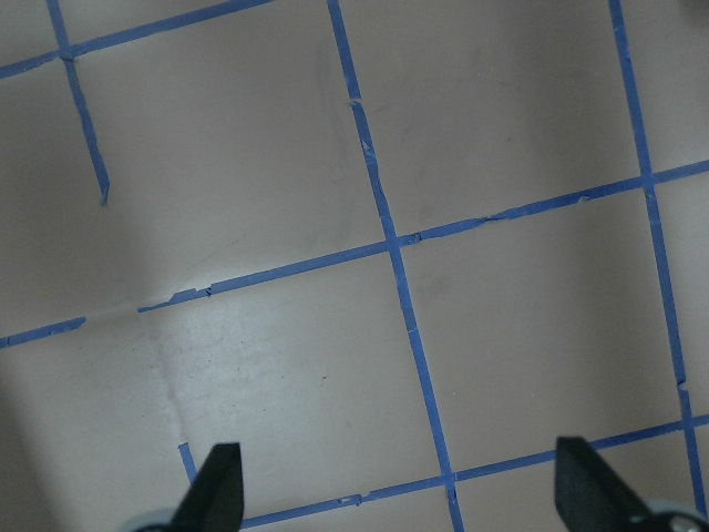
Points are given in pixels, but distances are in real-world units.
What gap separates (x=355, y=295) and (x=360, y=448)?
0.153 m

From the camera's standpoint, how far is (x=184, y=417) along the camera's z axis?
50.6 cm

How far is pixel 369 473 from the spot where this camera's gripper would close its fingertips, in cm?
38.0

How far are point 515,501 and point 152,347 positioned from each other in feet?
1.273

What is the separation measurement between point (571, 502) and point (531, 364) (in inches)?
14.81

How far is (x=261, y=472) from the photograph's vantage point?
20.17 inches

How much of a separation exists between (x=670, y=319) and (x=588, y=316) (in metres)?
0.077

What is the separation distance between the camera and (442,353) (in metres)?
0.492

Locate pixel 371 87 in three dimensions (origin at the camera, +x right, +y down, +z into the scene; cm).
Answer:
(1.3, -15.9, 45.9)

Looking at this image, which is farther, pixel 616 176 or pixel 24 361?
pixel 24 361

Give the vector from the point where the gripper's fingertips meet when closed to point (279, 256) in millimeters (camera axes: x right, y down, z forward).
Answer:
(-84, -67, 322)

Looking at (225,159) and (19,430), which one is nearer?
(225,159)

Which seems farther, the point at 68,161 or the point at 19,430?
the point at 19,430

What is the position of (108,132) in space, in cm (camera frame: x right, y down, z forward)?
(-22.6, -12.2, 46.8)

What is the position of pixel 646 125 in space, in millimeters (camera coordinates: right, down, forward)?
(259, -125, 459)

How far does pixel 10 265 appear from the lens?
48.7cm

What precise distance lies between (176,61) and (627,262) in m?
0.448

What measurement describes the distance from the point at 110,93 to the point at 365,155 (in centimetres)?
23.6

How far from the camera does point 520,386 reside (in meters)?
0.495

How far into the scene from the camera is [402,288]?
0.484 meters

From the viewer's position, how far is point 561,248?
0.476 meters

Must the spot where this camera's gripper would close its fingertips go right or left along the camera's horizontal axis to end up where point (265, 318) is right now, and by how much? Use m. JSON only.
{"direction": "left", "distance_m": 0.099}

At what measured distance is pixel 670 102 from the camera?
45.6cm

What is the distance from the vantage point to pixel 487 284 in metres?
0.482

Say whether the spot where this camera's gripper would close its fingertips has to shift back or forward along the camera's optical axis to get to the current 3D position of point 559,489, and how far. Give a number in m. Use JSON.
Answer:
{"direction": "back", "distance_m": 0.018}
